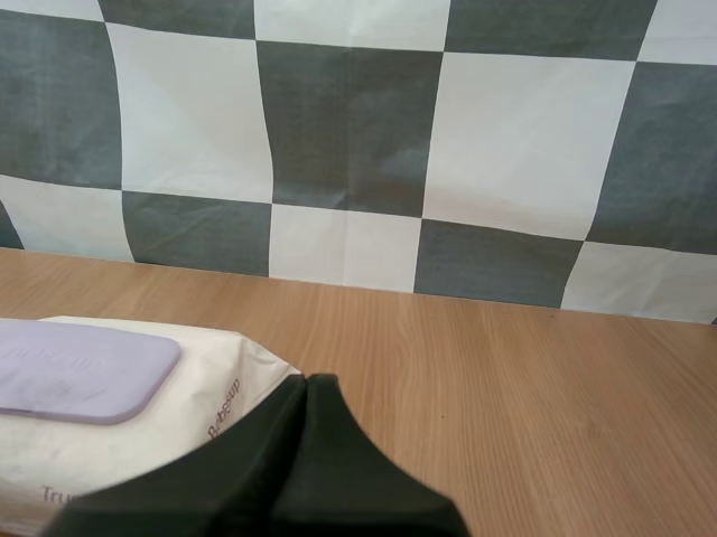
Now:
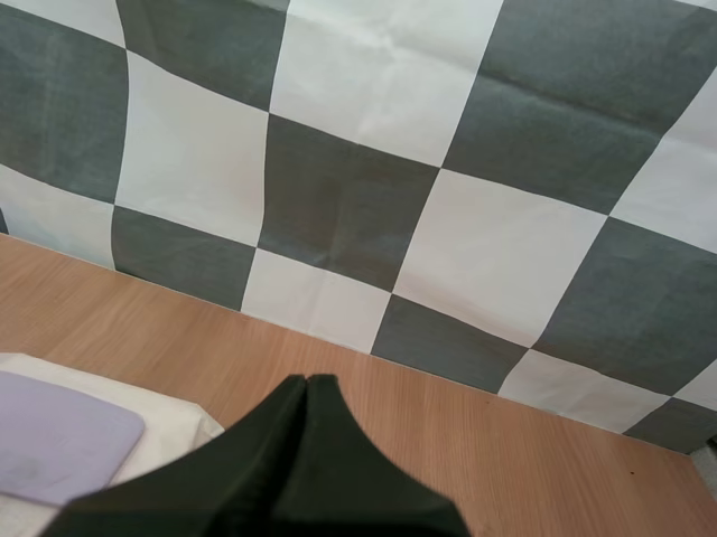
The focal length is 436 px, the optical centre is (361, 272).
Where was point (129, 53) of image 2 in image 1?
[108, 25]
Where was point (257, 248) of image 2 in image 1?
[272, 204]
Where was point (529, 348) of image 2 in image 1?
[583, 241]
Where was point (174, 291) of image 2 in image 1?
[197, 270]
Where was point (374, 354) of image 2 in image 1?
[418, 291]
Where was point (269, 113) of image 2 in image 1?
[256, 41]
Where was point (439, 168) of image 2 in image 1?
[442, 52]
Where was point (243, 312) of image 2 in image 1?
[271, 277]
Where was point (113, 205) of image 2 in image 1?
[121, 191]
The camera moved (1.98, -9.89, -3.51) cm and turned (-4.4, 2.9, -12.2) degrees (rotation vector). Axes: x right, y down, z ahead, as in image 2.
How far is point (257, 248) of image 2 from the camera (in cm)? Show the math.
Match in image 1: (272, 204)
Lens distortion: small
Corrected for the turn = (272, 204) rotated by (4.4, -2.9, 12.2) degrees = (268, 148)
Parallax in y = 148 - 248 = -100 px
Pixels from centre = 148 - 272 = -124 px
Depth = (focal length * move down - pixels from centre * move ahead) / parallax = (436 * (-9.89) - (-124) * (-3.51)) / (-100) = (-4312.04 - 435.24) / (-100) = -4747.28 / (-100) = 47.5 cm
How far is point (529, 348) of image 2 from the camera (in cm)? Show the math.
Match in image 1: (583, 241)
Lens distortion: small
Corrected for the turn = (583, 241) rotated by (4.4, -2.9, 12.2) degrees = (562, 253)
Parallax in y = 253 - 348 = -95 px
Pixels from centre = 253 - 272 = -19 px
Depth = (focal length * move down - pixels from centre * move ahead) / parallax = (436 * (-9.89) - (-19) * (-3.51)) / (-95) = (-4312.04 - 66.69) / (-95) = -4378.73 / (-95) = 46.1 cm
